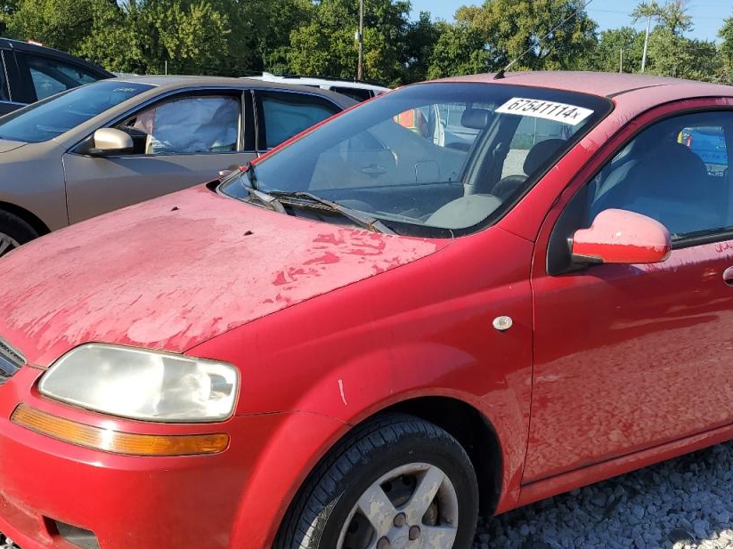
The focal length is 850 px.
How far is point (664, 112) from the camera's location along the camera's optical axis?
3.15 m

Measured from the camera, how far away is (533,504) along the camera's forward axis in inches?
134

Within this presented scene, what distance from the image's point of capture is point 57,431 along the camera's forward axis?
7.28 feet

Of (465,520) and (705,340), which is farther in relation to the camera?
(705,340)

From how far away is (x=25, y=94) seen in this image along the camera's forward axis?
8076 millimetres

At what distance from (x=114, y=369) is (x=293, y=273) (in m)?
0.55

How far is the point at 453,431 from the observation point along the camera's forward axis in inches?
105

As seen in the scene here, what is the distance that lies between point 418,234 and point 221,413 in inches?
35.3

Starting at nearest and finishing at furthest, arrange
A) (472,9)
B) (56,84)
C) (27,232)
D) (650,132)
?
(650,132), (27,232), (56,84), (472,9)

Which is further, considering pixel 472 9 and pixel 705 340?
pixel 472 9

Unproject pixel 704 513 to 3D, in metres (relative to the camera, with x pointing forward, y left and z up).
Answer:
(3.41, -1.42, -1.00)

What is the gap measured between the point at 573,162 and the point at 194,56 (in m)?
51.6

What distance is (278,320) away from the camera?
2.25 metres

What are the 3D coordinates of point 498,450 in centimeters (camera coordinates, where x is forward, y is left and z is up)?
(264, -42, -56)

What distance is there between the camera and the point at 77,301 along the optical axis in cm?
250

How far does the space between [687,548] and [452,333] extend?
1486 mm

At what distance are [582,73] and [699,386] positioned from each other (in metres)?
1.48

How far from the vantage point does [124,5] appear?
5519 centimetres

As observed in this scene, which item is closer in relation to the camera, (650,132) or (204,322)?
(204,322)

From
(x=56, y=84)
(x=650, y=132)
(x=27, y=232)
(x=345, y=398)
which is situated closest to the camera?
(x=345, y=398)

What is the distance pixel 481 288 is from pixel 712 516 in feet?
5.56

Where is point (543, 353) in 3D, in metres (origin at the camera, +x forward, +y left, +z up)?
(2.65, -0.56, -0.25)

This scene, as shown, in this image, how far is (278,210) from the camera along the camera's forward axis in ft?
10.1
